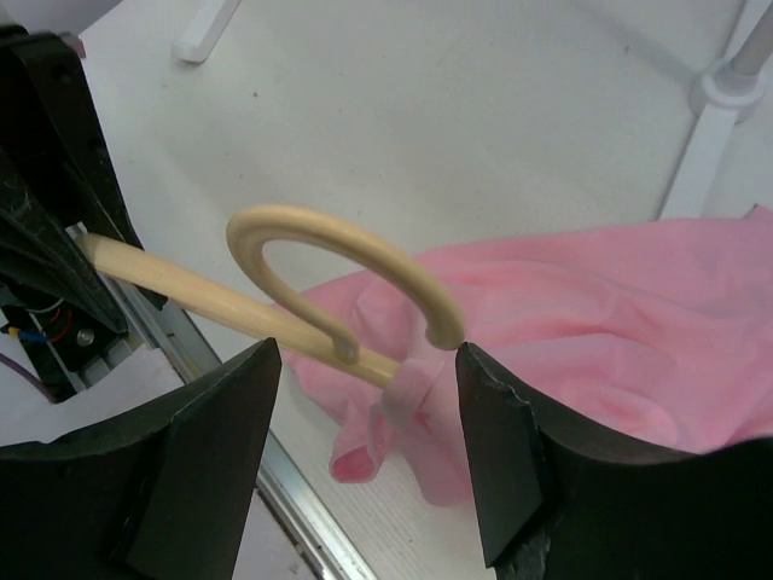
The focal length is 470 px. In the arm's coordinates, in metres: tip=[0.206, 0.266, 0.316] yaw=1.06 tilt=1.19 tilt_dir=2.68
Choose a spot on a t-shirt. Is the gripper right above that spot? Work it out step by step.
T-shirt: at (616, 326)
Going straight down, the gripper lands at: (424, 411)
Error right in the picture ≈ 0.175 m
Error up in the picture ≈ 0.073 m
Picture right, in the arm's axes = (cos(yaw), sin(yaw)) = (cos(1.06), sin(1.06)) = (0.489, 0.872)
Picture up, in the arm's axes = (-sin(yaw), cos(yaw)) = (-0.872, 0.489)
Move = error right × picture right + error up × picture up = 0.175 × (0.489, 0.872) + 0.073 × (-0.872, 0.489) = (0.022, 0.188) m
Target = tip + move = (0.206, 0.266) + (0.022, 0.188) = (0.228, 0.454) m
Length of the move = √(0.022² + 0.188²) = 0.189 m
Lined up (within 0.02 m)? 0.189 ≥ 0.02, so no
